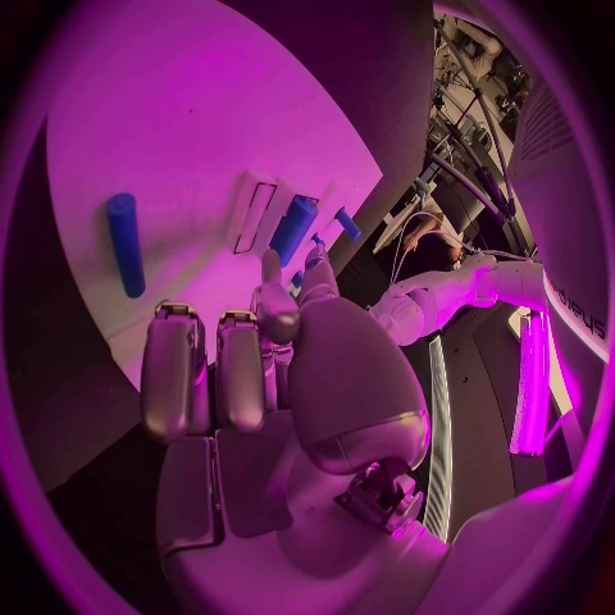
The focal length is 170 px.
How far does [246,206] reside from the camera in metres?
0.109

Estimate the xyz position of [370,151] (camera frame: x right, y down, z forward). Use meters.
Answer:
(0.091, -0.167, 0.185)

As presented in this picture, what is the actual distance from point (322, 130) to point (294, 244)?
0.085 metres

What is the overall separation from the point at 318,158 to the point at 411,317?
293mm

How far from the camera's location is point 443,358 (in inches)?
82.39

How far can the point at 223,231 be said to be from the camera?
12.2 centimetres

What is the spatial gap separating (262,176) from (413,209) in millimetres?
1674

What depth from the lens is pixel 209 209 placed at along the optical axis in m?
0.097

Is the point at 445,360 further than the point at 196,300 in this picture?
Yes

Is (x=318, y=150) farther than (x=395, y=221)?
No

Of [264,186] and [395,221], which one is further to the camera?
[395,221]

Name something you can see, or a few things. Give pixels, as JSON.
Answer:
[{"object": "board", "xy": [192, 128]}, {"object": "blue bar", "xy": [124, 244]}]

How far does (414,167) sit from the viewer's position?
38.5 centimetres

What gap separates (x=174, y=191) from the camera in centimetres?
7.0

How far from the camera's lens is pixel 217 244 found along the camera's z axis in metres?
0.126

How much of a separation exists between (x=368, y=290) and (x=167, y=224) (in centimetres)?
201.5

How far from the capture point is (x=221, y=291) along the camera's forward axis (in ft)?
0.594

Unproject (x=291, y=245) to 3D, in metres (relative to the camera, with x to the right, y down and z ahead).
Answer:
(-0.011, -0.046, 0.155)
